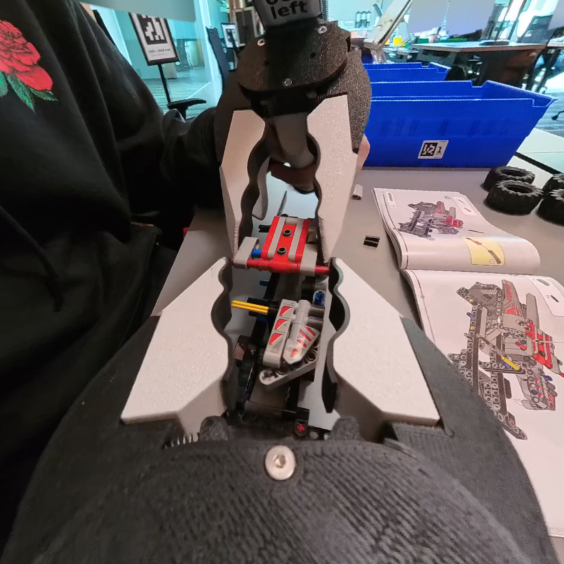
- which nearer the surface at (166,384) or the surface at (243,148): the surface at (166,384)
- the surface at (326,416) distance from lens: 167 millimeters
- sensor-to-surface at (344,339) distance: 82 millimeters
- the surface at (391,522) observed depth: 42 millimeters
